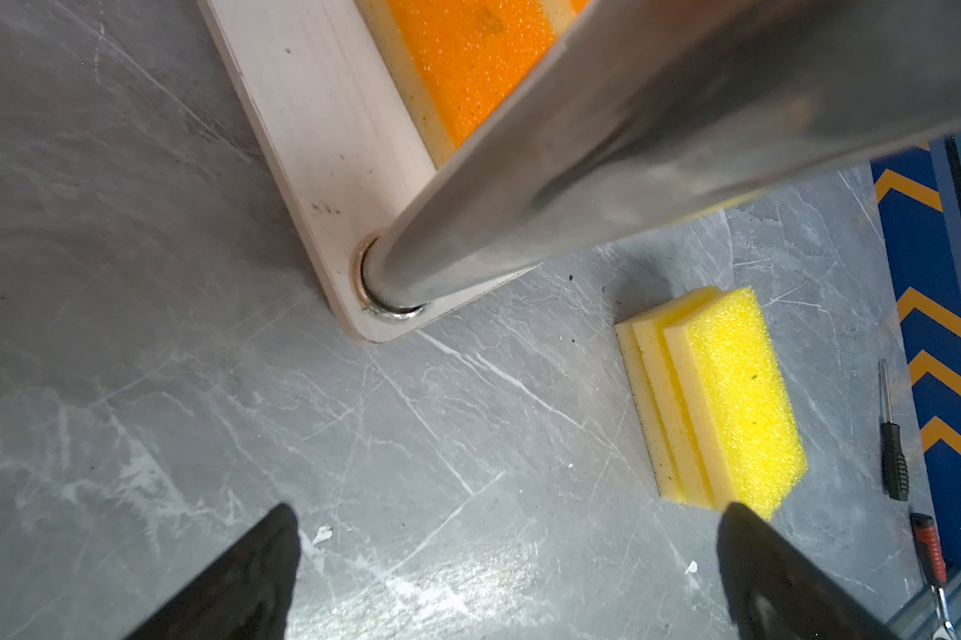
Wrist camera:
In the pointing direction, the distance still to close between the jaws and the sponge located at x=717, y=340 is 15cm.
Seen from the wrist camera, the sponge located at x=717, y=340 is offset from the fingertips by 12cm right.
